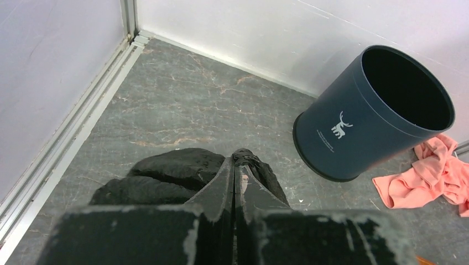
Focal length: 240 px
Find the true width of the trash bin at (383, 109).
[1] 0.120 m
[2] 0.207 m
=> 2
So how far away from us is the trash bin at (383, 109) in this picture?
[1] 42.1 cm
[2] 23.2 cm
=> 1
